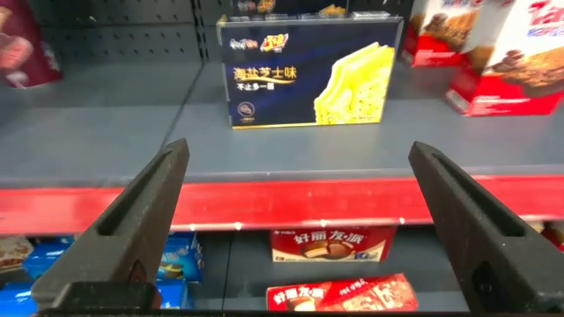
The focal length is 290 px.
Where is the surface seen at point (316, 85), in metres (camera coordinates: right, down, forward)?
(0.036, -0.068, 0.273)

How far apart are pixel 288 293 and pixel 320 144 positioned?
0.287 metres

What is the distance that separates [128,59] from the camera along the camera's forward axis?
456 millimetres

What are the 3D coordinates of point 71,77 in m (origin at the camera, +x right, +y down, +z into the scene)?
(-0.297, -0.116, 0.414)

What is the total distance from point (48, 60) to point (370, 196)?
1.460 feet

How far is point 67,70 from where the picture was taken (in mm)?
435

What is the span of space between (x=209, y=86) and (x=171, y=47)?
0.125 metres

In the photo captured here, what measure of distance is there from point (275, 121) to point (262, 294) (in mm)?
386

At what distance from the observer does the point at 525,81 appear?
0.279 metres

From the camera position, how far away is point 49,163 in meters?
0.262

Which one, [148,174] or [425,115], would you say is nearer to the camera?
[148,174]

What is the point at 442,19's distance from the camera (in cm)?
38.0

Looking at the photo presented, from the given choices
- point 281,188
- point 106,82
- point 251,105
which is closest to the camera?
point 281,188

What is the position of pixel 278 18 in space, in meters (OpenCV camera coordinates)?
(0.000, -0.118, 0.245)

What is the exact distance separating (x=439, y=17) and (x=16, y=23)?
0.530 meters

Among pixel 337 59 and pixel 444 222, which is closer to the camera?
pixel 444 222

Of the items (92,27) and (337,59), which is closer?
(337,59)

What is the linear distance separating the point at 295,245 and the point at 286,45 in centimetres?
41.9

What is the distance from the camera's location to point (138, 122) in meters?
0.314

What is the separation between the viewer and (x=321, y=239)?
55.6 cm

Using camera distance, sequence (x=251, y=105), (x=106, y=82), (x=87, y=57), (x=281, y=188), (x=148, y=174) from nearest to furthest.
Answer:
(x=148, y=174) < (x=281, y=188) < (x=251, y=105) < (x=106, y=82) < (x=87, y=57)

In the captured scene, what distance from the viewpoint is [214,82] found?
39.1cm

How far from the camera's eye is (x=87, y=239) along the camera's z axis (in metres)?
0.071
